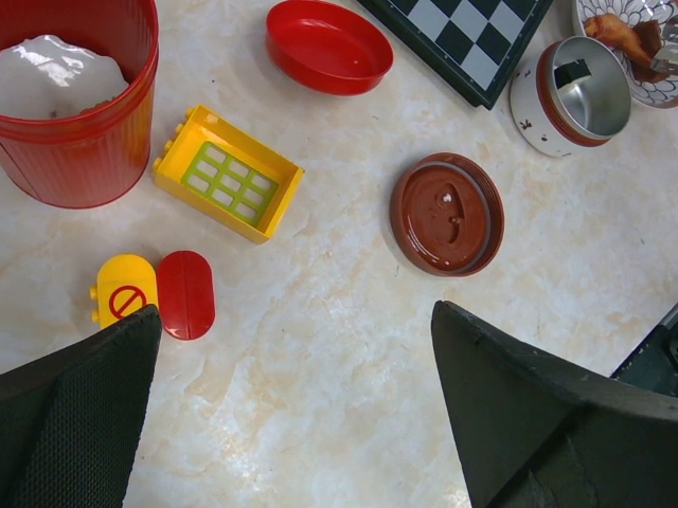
In the photo, the red bowl seen at 326,47 appears, relative to the red bucket seen at 74,159, more to the right.
For the red bowl seen at 326,47 versus the red bucket seen at 74,159 in the camera frame, the vertical direction is up.
